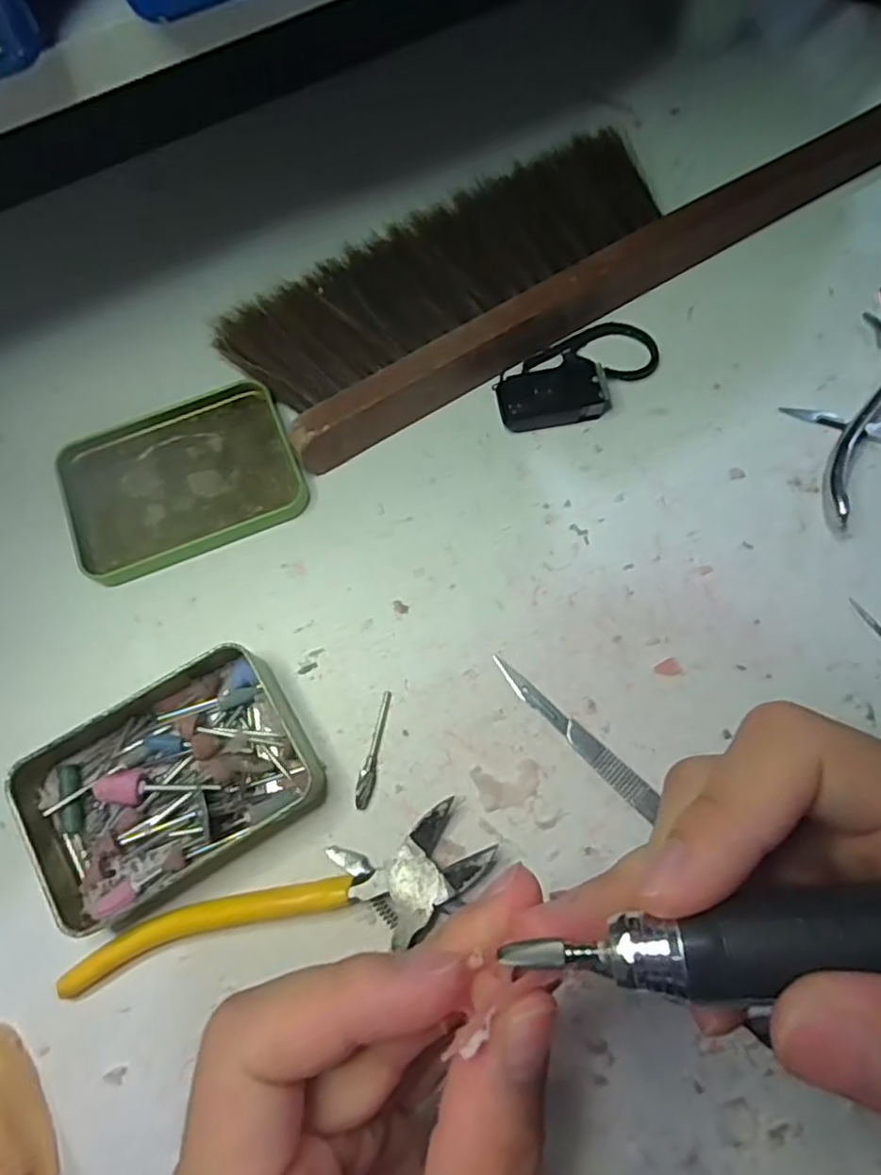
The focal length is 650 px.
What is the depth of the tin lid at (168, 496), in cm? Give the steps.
Endpoints: (68, 524), (290, 443)
True size ≈ 10.4 cm
Size in pixels = √((290 − 68)² + (524 − 443)²) = 236 px
Distance = focal length × true size ÷ size in pixels = 650 × 10.4 ÷ 236 = 28.6 cm
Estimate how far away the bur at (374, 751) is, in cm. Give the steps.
Endpoints: (389, 691), (359, 811)
True size ≈ 4.7 cm
Size in pixels = √((389 − 359)² + (811 − 691)²) = 124 px
Distance = focal length × true size ÷ size in pixels = 650 × 4.7 ÷ 124 = 24.6 cm
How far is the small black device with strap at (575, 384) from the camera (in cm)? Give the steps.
Endpoints: (501, 421), (654, 341)
True size ≈ 7.7 cm
Size in pixels = √((654 − 501)² + (421 − 341)²) = 173 px
Distance = focal length × true size ÷ size in pixels = 650 × 7.7 ÷ 173 = 28.9 cm
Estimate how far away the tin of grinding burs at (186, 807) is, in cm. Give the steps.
Endpoints: (34, 866), (297, 716)
True size ≈ 11.1 cm
Size in pixels = √((297 − 34)² + (866 − 716)²) = 303 px
Distance = focal length × true size ÷ size in pixels = 650 × 11.1 ÷ 303 = 23.8 cm
